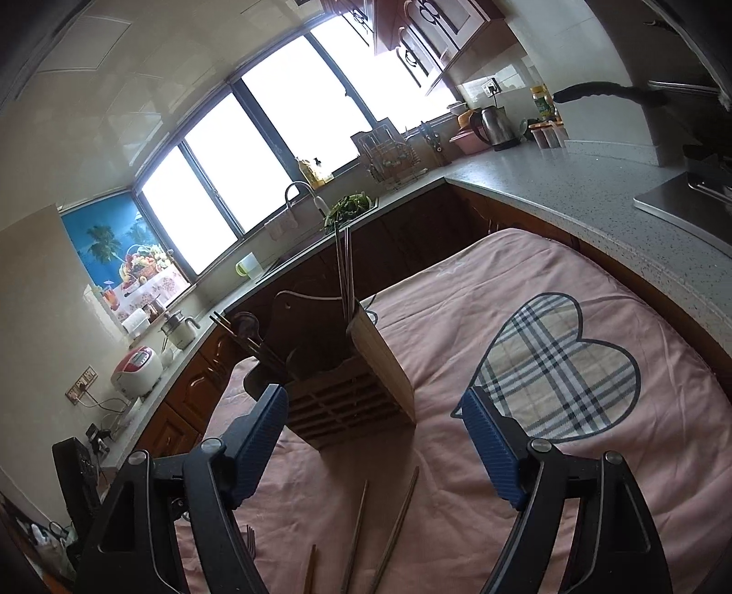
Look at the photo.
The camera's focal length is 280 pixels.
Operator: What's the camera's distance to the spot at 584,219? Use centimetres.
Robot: Maybe 31.0 centimetres.
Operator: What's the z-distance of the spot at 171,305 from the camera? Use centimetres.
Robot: Close to 178.3 centimetres.
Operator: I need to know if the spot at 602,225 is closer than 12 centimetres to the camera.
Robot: no
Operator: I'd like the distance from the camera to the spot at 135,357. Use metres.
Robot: About 1.016 metres.
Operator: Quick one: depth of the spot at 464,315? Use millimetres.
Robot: 391 millimetres.
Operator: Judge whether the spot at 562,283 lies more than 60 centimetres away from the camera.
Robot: no
